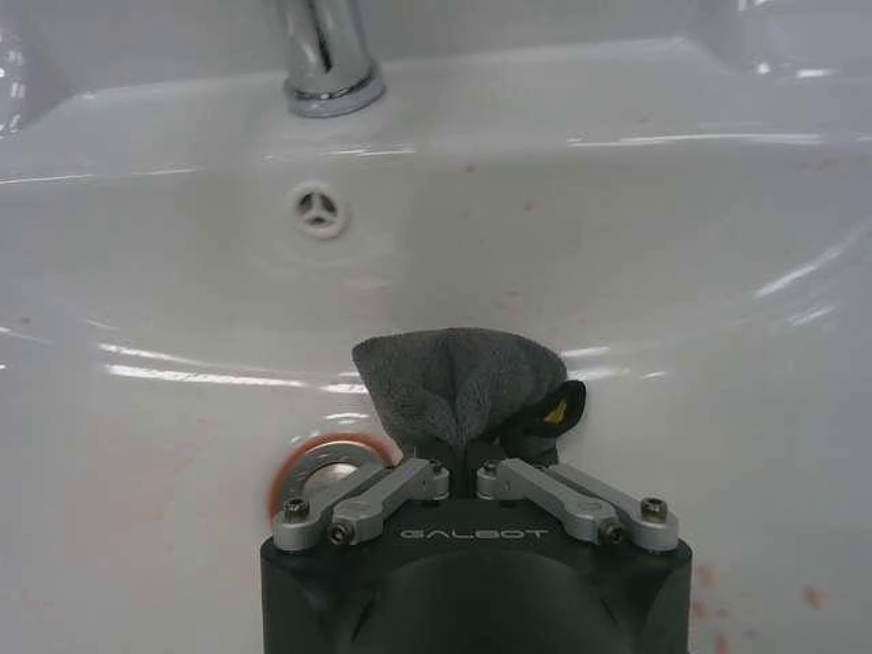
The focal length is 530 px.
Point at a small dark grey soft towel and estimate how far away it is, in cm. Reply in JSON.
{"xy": [446, 384], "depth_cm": 20.5}
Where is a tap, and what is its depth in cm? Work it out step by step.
Location: (334, 78)
Edge pixels: (287, 60), (368, 50)
Span in the image = √((368 - 287)² + (60 - 50)²) = 82 px
Actual span ≈ 3.8 cm
Distance from the camera = focal length · actual span / span in the image = 530 · 3.8 / 82 = 24.6 cm
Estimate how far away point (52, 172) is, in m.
0.260
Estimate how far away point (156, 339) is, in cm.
27.9
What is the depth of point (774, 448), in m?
0.214
